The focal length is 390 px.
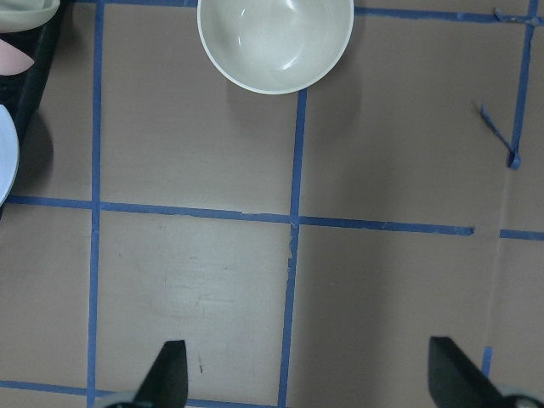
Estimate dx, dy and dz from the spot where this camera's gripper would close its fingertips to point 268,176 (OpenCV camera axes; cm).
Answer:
(-2.0, -9.2, 30.6)

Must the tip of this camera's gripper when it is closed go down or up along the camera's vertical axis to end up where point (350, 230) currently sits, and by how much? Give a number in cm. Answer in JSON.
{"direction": "up", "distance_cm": 2.8}

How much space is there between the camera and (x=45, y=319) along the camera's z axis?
49.4 centimetres

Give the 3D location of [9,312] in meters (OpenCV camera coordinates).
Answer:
(-0.333, 0.135, 0.495)

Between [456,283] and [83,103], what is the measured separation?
0.490 metres

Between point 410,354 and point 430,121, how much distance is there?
278 millimetres

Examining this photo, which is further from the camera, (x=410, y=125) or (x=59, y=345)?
(x=59, y=345)

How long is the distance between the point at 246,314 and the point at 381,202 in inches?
8.30

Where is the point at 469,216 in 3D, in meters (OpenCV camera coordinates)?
(0.227, 0.012, 0.458)

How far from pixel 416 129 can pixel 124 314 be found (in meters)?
0.415

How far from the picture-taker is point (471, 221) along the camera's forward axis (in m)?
0.458

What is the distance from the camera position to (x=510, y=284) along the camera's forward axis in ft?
1.519

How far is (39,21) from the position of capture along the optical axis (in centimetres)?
38.6

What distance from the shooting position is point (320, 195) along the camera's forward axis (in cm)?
46.5

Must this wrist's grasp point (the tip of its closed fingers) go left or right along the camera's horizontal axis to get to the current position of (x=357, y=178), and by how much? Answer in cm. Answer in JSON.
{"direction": "right", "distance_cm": 8.5}

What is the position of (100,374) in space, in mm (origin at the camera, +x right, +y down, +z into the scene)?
(-220, 214, 498)

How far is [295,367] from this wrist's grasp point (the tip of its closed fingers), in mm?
355

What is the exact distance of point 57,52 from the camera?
0.464 meters

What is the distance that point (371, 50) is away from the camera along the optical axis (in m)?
0.447

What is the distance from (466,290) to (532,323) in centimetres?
8.9

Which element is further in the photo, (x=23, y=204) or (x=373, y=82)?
(x=23, y=204)

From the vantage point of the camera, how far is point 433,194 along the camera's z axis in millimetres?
458

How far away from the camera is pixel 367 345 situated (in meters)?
0.479

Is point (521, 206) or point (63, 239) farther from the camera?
point (63, 239)

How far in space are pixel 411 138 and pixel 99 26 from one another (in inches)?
15.20
